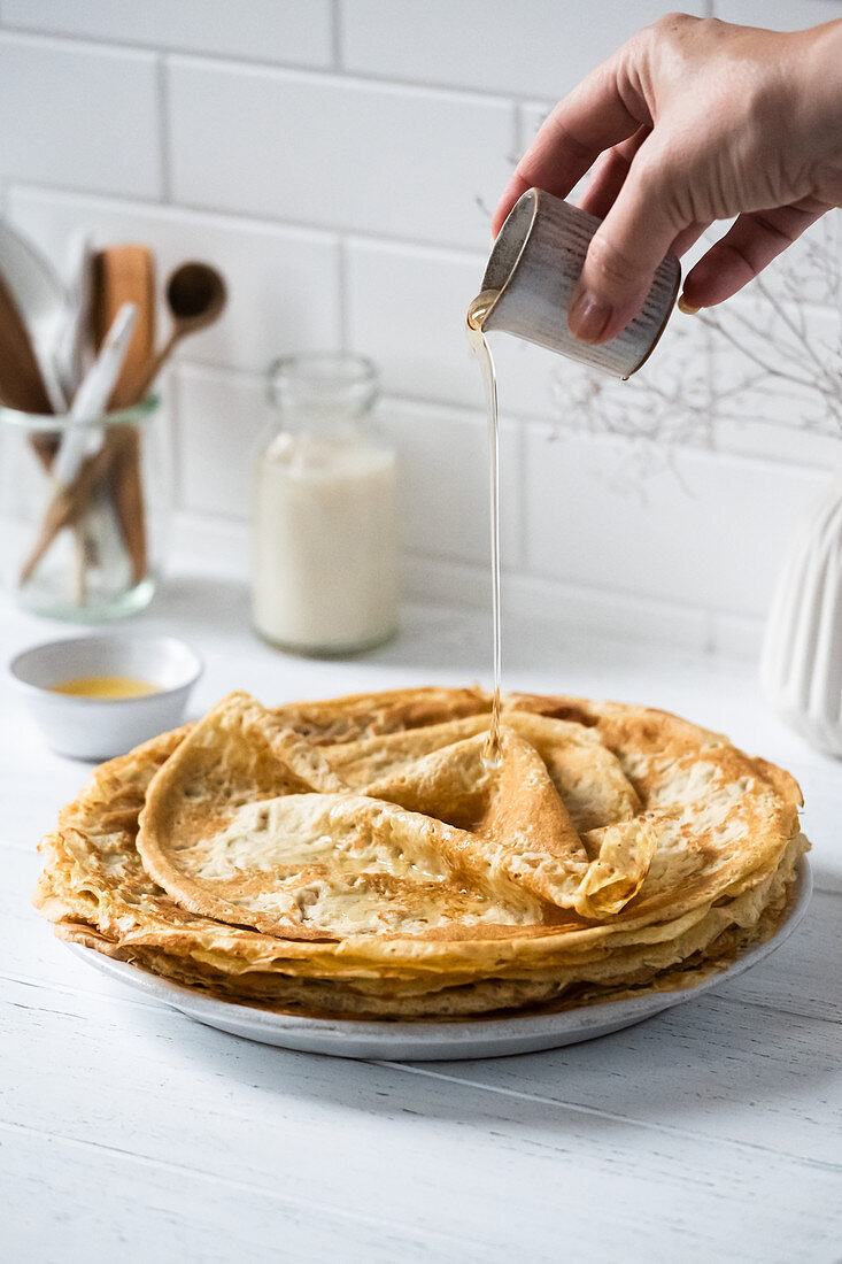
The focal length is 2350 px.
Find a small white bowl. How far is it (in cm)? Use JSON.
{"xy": [105, 713], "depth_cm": 92.7}
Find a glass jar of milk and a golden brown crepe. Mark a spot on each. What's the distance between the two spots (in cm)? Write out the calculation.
Glass jar of milk: pixel (325, 510), depth ≈ 101.1 cm
Golden brown crepe: pixel (429, 854), depth ≈ 77.3 cm
Gap in the image plane ≈ 13.2 cm
Depth gap = 101.1 − 77.3 = 23.8 cm
Straight-line distance = √(gap in the image plane² + depth gap²) = √(13.2² + 23.8²) = 27.2 cm
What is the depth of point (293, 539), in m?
1.019
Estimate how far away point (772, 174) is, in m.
0.704
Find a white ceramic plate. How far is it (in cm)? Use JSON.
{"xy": [435, 1035], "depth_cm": 71.8}
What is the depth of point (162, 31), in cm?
107.5
